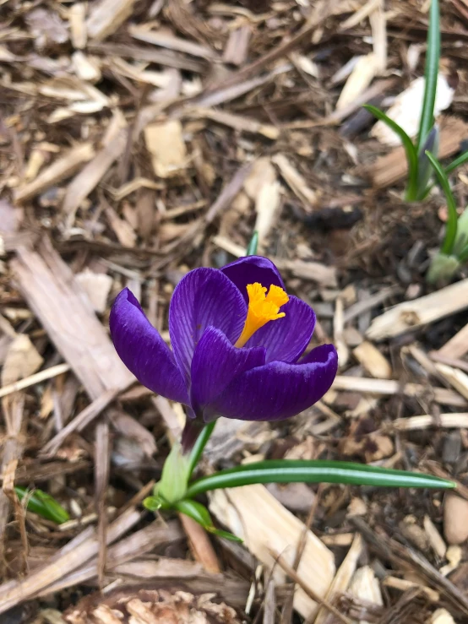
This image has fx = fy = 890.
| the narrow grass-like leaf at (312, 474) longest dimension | 7.1 centimeters |
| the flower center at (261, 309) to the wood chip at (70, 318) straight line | 9.3 centimeters |
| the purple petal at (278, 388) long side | 3.2 centimeters |
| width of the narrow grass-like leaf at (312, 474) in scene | 0.5 centimeters |
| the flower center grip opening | 0.9 centimeters |
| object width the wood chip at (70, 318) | 1.7 centimeters |
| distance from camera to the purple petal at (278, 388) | 20.6 centimeters |
